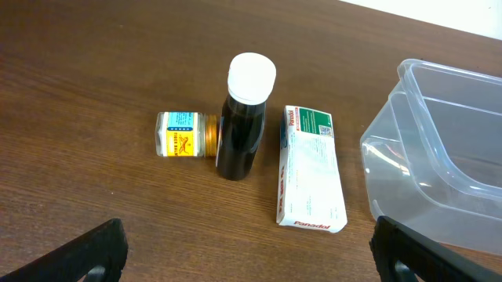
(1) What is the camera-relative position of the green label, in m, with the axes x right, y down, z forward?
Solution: (0.064, -0.022, 0.260)
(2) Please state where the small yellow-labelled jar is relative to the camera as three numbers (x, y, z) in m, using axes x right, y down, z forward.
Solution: (-0.055, -0.011, 0.211)
